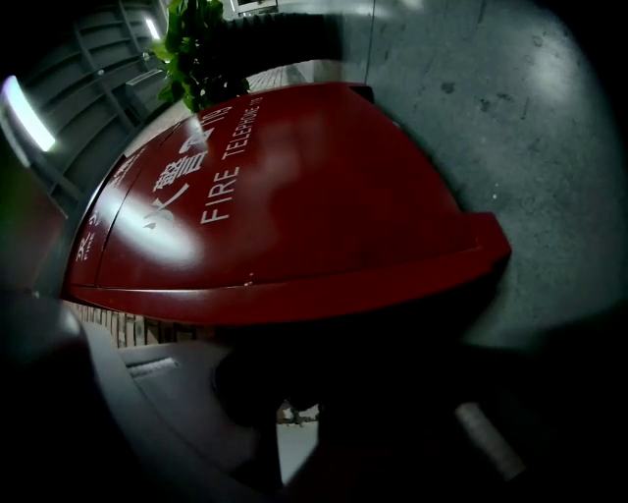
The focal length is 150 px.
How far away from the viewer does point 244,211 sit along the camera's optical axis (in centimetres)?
7.1

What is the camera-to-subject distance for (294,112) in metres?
0.119

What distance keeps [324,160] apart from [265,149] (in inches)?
2.20

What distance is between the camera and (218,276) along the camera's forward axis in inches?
2.86

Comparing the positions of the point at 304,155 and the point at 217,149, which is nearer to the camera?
the point at 304,155

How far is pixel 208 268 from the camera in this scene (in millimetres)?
61

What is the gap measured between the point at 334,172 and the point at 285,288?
0.068 m

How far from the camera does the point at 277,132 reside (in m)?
0.113

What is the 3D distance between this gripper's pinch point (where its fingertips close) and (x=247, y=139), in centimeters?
16.3

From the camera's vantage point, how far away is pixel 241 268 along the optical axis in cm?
6.3

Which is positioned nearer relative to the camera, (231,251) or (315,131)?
(231,251)

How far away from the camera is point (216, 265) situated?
2.37 inches

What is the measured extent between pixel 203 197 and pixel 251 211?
0.065 metres

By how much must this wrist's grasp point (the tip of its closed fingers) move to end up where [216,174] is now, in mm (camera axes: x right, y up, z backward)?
(-79, 118, -4)

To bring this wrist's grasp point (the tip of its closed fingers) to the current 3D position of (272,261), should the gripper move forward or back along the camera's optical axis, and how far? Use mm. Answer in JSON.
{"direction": "back", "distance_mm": 47}

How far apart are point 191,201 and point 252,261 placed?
0.295ft

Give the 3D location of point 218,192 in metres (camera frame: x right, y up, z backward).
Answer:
(-0.074, 0.043, -0.100)

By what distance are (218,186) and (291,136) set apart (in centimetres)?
7.1

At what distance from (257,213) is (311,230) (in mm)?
29

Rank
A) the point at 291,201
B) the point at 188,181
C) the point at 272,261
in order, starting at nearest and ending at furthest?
the point at 272,261 → the point at 291,201 → the point at 188,181

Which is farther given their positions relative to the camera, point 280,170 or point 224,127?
point 224,127

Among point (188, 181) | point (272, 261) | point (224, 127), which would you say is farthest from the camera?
point (224, 127)

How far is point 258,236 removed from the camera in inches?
2.55

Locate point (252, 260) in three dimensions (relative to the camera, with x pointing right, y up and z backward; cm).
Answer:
(-2.6, -0.6, -6.1)

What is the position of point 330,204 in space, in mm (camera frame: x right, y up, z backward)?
(9, 23, -77)

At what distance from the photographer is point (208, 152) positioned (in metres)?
0.120
